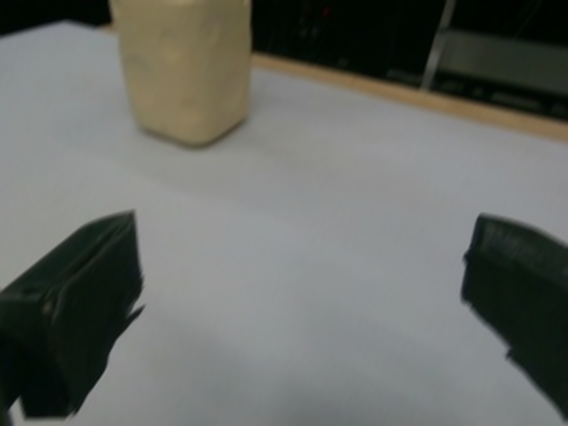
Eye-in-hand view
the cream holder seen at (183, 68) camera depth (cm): 26.1
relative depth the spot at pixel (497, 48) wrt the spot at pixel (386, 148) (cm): 115.1
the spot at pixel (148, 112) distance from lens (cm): 30.1
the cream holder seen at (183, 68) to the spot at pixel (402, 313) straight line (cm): 20.7
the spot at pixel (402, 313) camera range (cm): 19.9
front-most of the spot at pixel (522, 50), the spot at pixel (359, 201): spot at pixel (359, 201)
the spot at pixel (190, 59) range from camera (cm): 25.8
